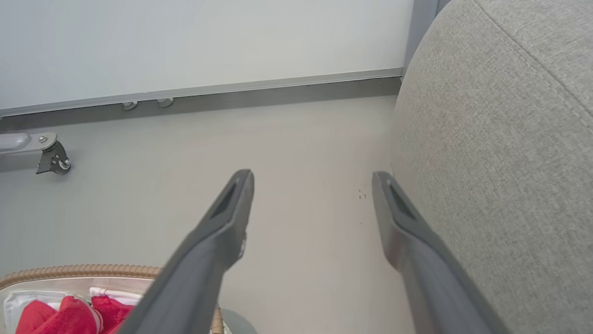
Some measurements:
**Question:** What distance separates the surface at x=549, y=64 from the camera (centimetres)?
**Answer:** roughly 15.8cm

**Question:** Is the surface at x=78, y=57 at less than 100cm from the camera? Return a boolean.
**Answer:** true

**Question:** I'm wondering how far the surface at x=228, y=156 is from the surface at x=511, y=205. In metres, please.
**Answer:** roughly 0.494m

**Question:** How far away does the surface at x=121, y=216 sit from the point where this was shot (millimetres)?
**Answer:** roughly 526mm

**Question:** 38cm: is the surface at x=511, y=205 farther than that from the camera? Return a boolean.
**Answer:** false

